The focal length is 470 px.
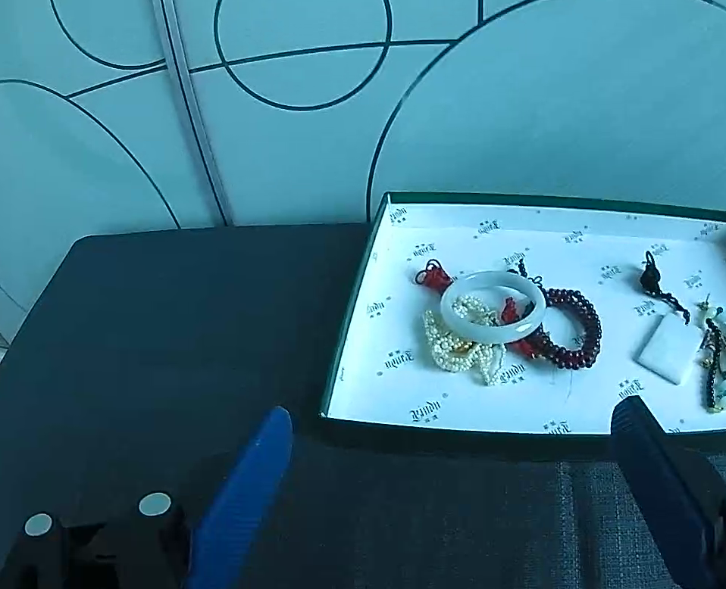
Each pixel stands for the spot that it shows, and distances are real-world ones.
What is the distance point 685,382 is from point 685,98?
24.4cm

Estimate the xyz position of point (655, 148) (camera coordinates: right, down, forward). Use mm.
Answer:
(256, -133, 340)

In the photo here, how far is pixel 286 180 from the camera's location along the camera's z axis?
434mm

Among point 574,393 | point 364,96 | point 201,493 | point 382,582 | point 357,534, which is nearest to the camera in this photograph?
point 201,493

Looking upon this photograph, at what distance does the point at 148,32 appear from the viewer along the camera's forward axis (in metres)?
0.33

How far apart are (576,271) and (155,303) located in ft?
1.17

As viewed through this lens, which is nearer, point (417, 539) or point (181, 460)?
point (417, 539)

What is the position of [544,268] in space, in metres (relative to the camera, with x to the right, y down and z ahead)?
(0.141, -0.020, 0.342)

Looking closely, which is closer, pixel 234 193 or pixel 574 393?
pixel 574 393

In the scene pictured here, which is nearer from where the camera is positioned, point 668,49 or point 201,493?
point 201,493

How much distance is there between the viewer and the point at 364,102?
364mm

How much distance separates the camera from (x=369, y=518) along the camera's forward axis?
23.8cm

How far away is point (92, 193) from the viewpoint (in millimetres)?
474

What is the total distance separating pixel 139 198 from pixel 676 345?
0.53 meters

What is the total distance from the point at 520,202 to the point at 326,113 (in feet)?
0.59

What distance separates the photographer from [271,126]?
15.41 inches

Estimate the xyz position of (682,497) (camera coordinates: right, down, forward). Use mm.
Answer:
(55, 38, 63)

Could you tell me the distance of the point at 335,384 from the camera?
27.7 cm

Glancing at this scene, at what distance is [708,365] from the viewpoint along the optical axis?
25.4 cm

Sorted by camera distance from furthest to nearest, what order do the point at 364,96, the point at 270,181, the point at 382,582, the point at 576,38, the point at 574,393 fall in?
the point at 270,181 → the point at 364,96 → the point at 576,38 → the point at 574,393 → the point at 382,582

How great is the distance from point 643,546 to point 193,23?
0.49 metres

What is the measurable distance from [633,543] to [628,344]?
142mm

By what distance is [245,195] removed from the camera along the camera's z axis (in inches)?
17.84
